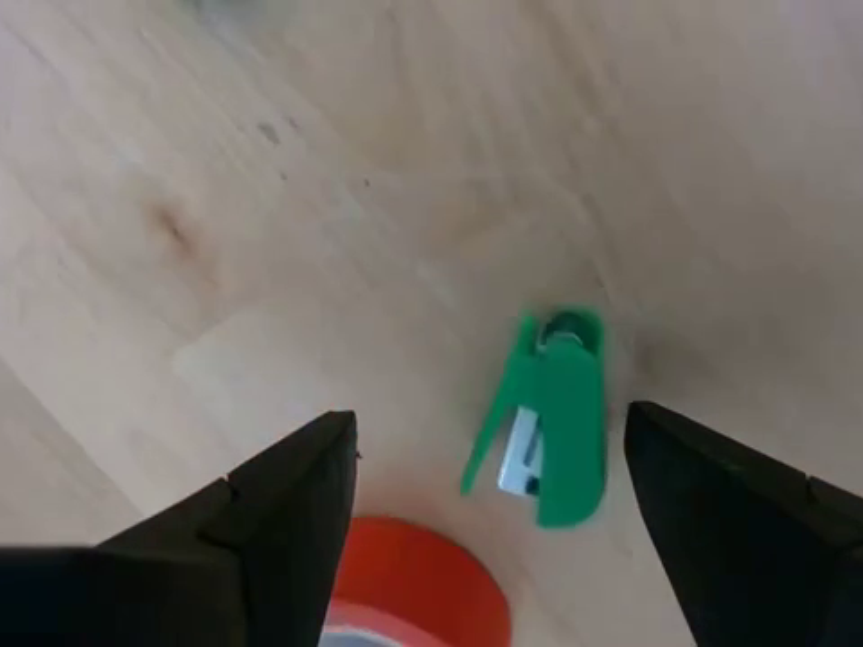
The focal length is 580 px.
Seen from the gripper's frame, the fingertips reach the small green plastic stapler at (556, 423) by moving 12 millimeters right, 3 millimeters up and 4 millimeters back.
